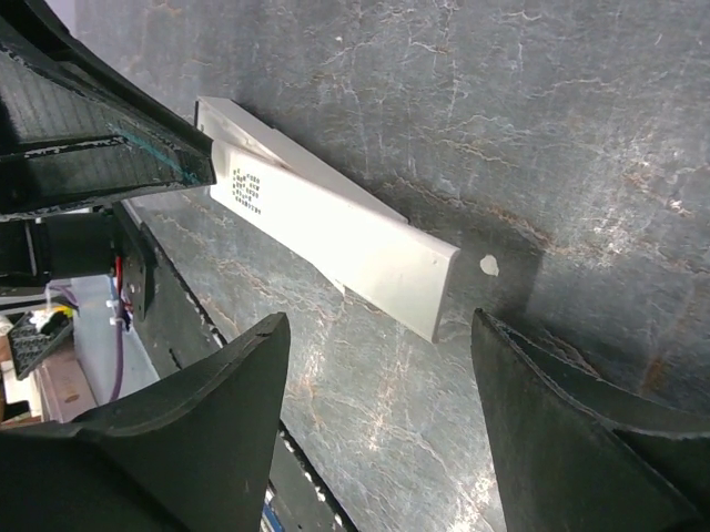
Point (x=328, y=499) vs point (x=692, y=222), which is nearer the lens? Tell me briefly.
That's point (x=692, y=222).
What's the depth of point (x=308, y=128) in this frame? Tell me briefly.
Roughly 8.5 inches from the viewpoint.
nearer the camera? point (x=124, y=288) or point (x=105, y=196)
Tell me briefly.
Point (x=105, y=196), I think.
Estimate depth: point (x=484, y=142). Tell me briefly.
I'd say 5.6 inches.
Looking at this photo, what's the depth of point (x=305, y=161)? Tell me briefly.
Roughly 8.0 inches.
